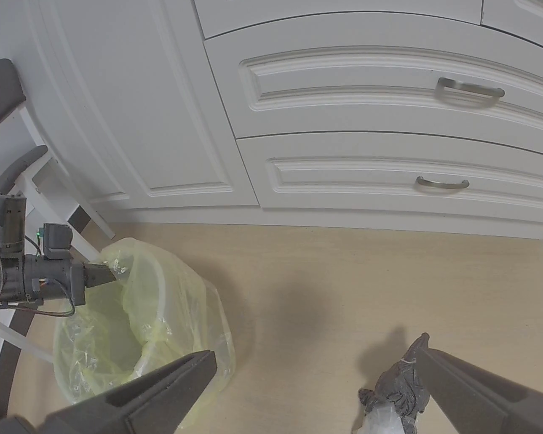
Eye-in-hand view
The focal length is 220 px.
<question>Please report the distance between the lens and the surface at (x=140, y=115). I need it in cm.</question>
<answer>43.2 centimetres</answer>
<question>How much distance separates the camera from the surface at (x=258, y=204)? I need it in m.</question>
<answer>0.544 metres</answer>
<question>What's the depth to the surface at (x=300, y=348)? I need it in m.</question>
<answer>0.360 metres</answer>
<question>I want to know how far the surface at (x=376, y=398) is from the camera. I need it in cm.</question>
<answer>22.8 centimetres</answer>
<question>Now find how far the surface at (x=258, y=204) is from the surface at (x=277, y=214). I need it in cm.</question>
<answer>5.8 centimetres</answer>
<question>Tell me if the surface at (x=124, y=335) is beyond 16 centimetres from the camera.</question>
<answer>yes</answer>
